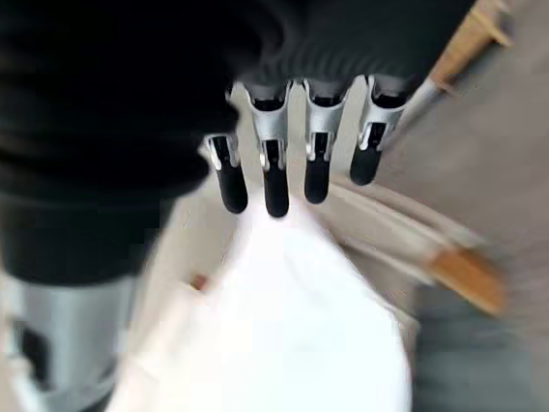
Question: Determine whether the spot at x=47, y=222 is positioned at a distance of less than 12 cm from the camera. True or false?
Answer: True

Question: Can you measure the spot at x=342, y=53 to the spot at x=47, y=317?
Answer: Around 9.5 cm

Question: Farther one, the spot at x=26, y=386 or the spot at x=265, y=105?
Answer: The spot at x=265, y=105

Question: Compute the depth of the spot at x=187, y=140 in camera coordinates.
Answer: Around 6.7 cm

